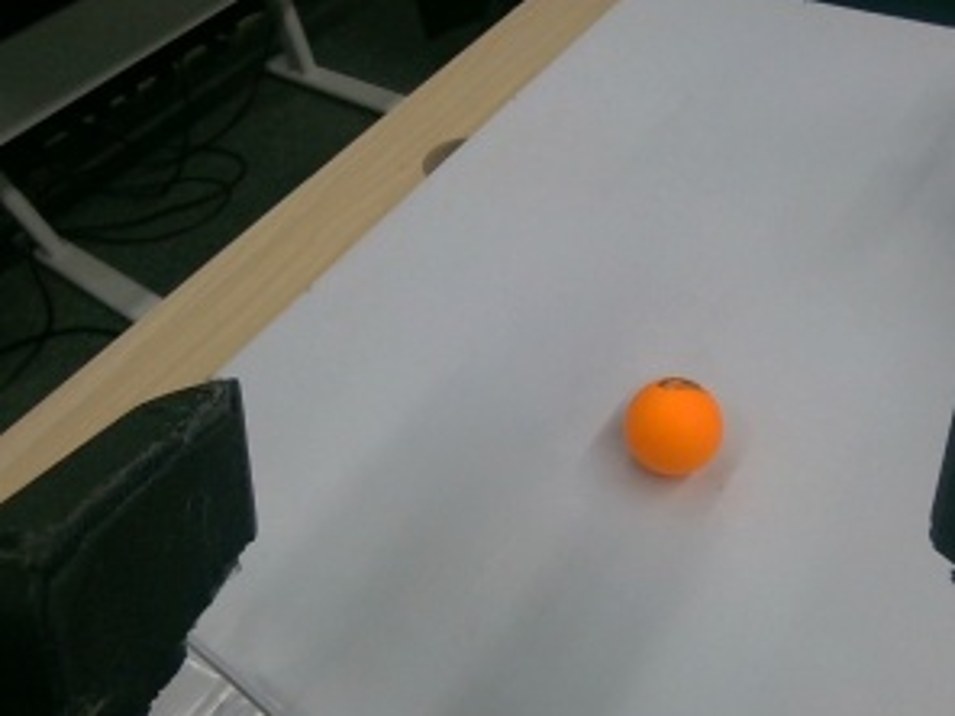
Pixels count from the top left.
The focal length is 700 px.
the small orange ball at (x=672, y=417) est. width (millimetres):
39
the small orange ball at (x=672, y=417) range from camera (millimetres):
278
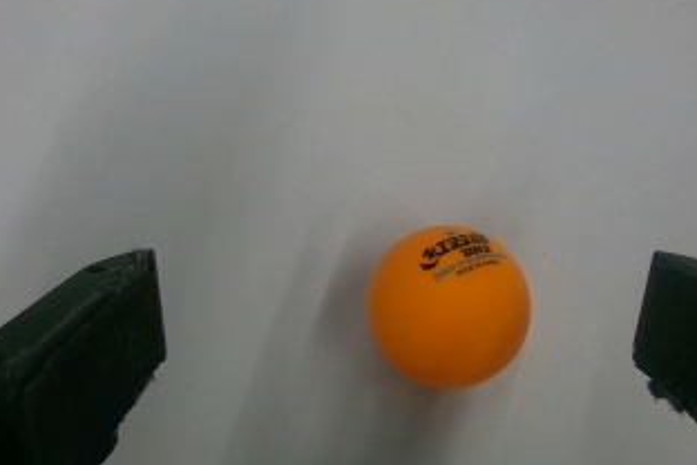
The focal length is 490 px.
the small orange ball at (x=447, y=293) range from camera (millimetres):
110
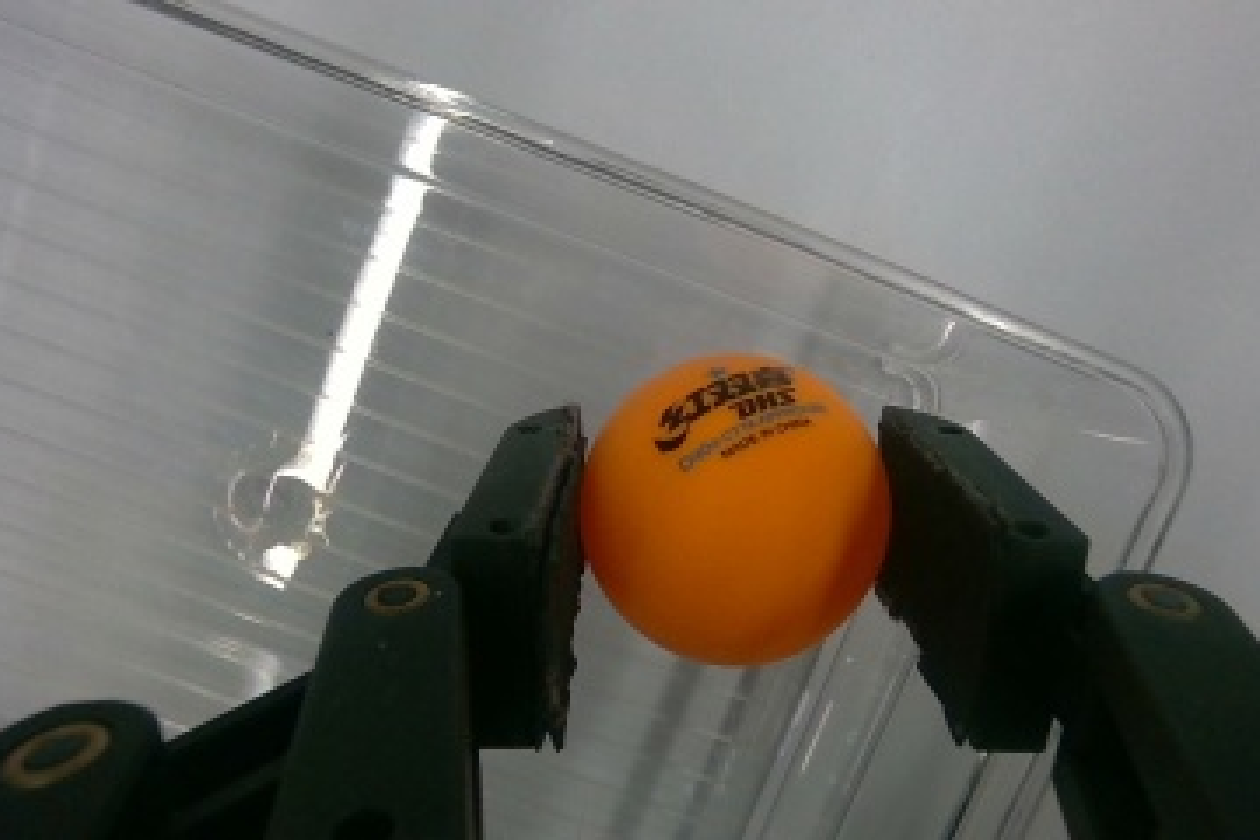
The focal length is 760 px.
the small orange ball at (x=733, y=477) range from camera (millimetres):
77
